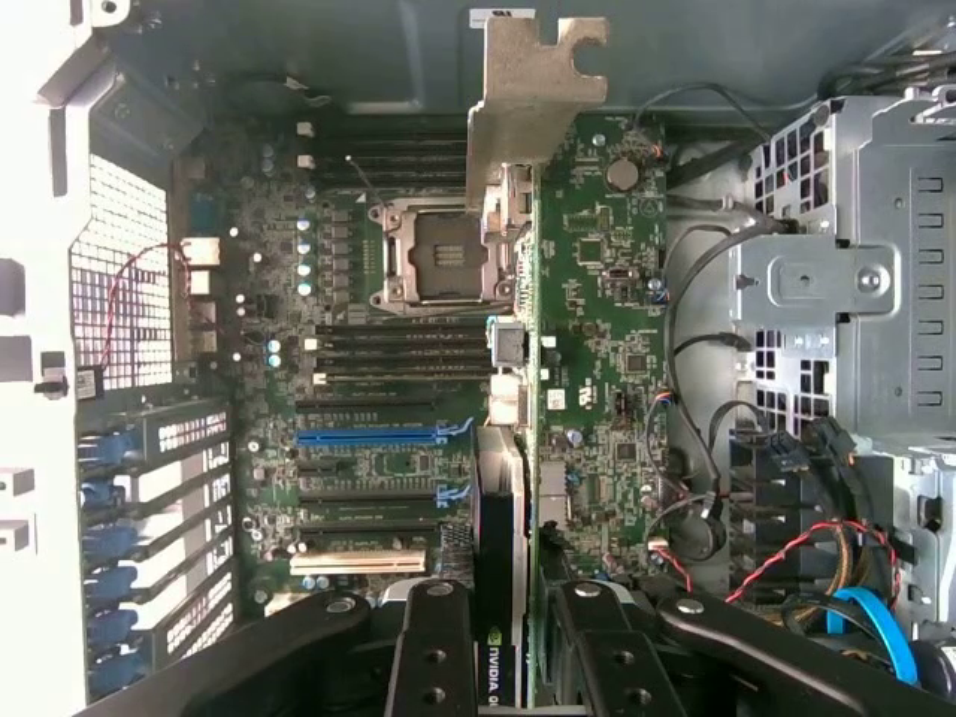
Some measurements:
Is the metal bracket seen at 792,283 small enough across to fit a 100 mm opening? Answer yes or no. Yes.
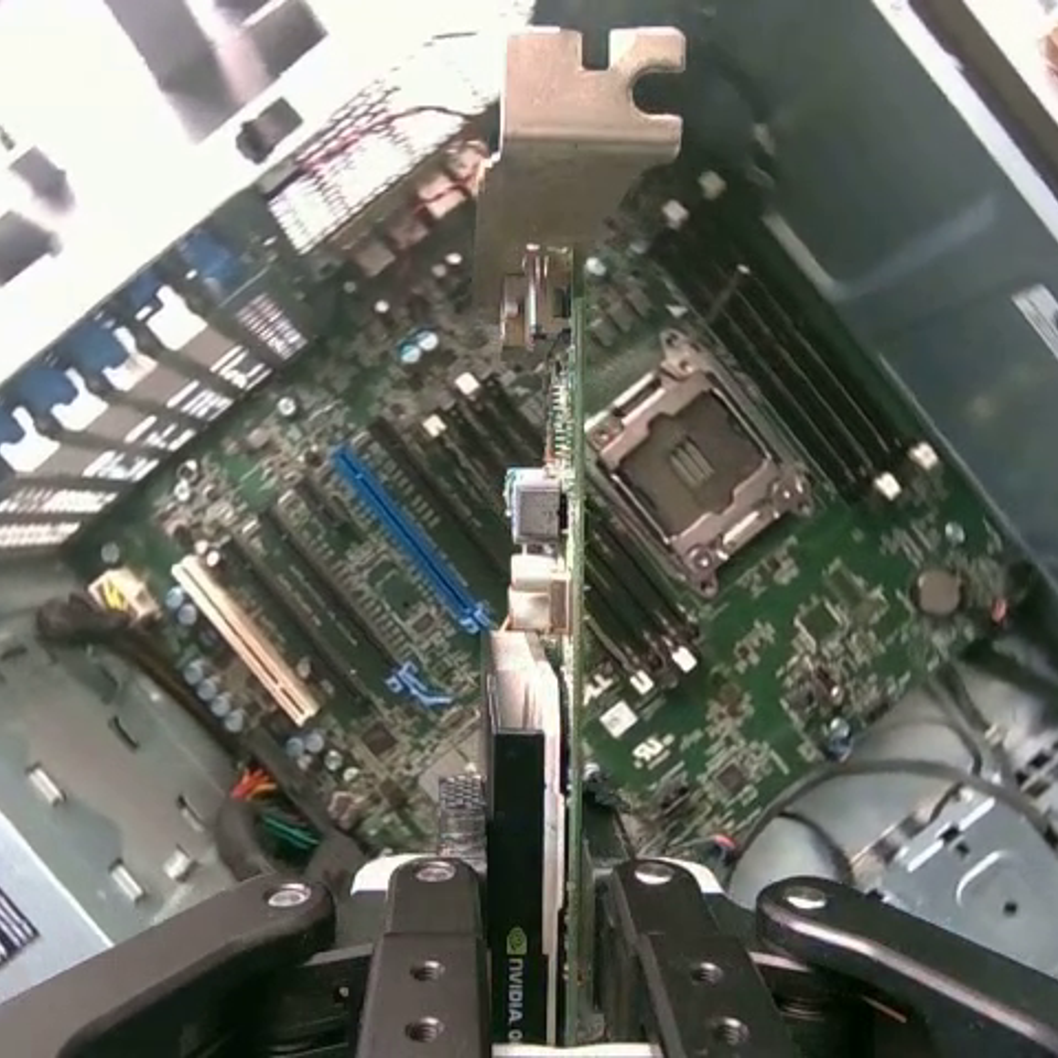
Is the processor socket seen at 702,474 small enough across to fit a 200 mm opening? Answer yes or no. Yes.
